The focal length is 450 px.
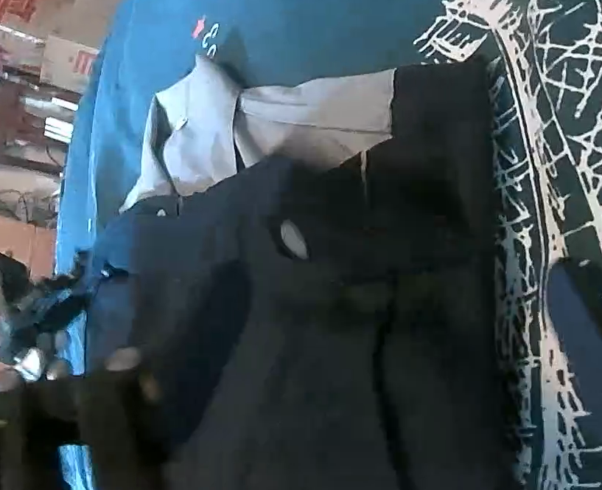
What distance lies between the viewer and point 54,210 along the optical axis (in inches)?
69.19

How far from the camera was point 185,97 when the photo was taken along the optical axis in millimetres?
360

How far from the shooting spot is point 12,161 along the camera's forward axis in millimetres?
1734

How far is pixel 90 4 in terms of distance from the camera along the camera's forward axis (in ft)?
5.389

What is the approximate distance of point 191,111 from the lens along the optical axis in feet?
1.120

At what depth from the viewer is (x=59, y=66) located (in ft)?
5.469

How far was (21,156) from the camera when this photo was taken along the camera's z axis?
5.767 ft

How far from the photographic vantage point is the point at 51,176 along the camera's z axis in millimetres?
1811

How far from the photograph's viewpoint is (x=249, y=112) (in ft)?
0.916
